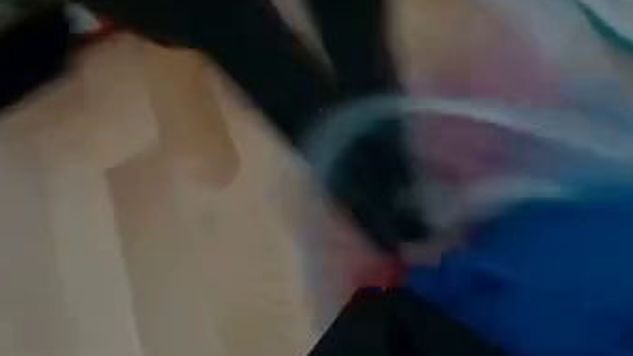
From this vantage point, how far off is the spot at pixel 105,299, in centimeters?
About 33.4 centimeters.
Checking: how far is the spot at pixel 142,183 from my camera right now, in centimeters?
It's about 36.8 centimeters away.
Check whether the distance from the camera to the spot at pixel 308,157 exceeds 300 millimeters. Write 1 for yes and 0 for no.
0
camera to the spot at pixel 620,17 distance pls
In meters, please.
Roughly 0.307 meters from the viewpoint.
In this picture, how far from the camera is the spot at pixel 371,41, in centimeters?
10.6 centimeters from the camera.
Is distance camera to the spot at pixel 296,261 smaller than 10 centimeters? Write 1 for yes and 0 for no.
0
